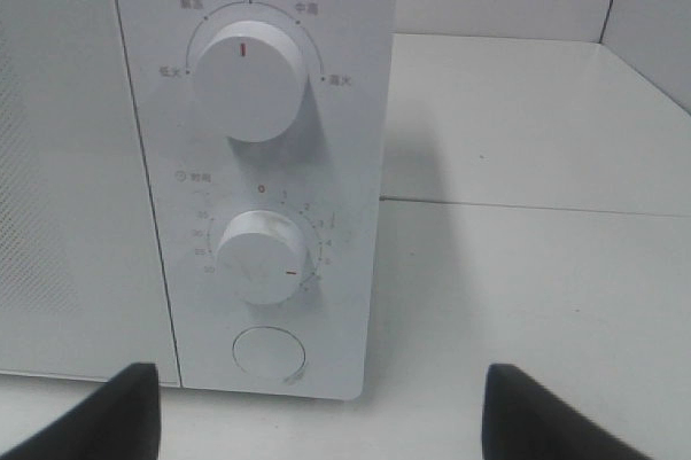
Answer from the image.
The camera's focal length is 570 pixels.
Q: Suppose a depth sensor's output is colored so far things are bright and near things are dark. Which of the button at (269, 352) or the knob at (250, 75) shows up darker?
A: the knob
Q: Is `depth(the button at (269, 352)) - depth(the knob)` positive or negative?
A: positive
